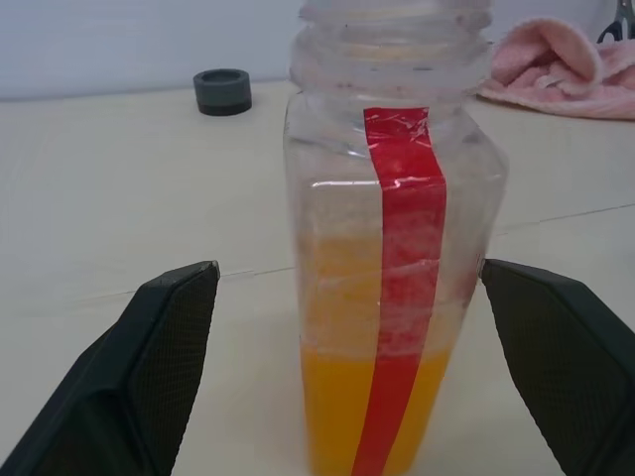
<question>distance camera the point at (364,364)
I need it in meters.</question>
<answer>0.097 m</answer>
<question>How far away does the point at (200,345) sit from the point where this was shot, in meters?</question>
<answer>0.086 m</answer>
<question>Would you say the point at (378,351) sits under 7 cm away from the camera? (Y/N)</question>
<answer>N</answer>
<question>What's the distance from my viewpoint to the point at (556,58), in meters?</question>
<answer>0.481 m</answer>
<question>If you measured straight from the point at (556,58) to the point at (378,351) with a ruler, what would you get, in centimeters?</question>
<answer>54.1 cm</answer>
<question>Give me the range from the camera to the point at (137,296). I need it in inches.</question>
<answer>2.9 in</answer>
